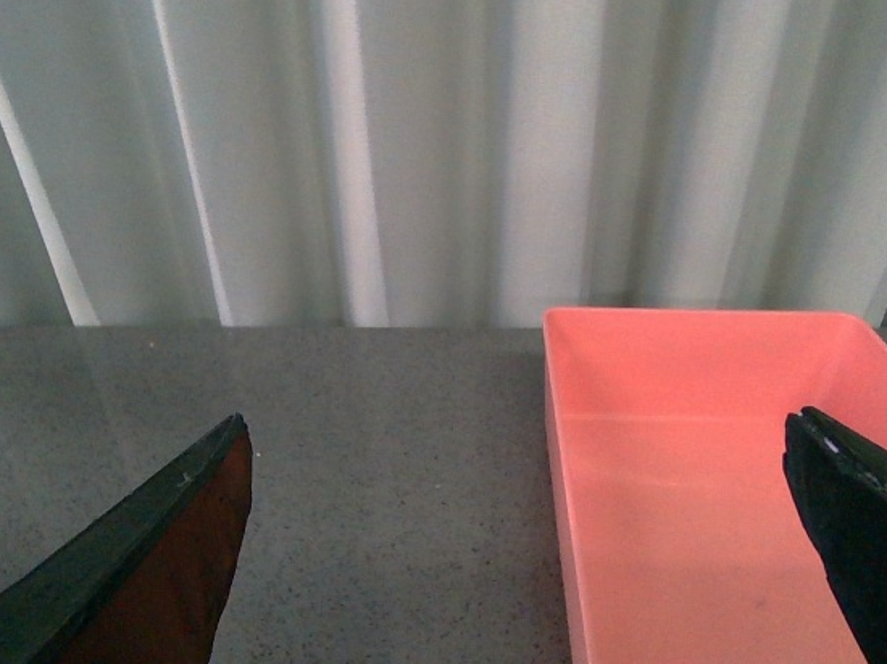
how far should the hand go to the side and up or down to be in front of the pink bin at (694, 566)
a: right by 5.9 inches, then up by 11.7 inches
b: right by 5.9 inches, then down by 11.7 inches
c: left by 5.9 inches, then up by 11.7 inches
d: left by 5.9 inches, then down by 11.7 inches
b
Would the pink bin at (694, 566) remain out ahead of the end effector after it moves 4 inches forward?
a: Yes
b: No
a
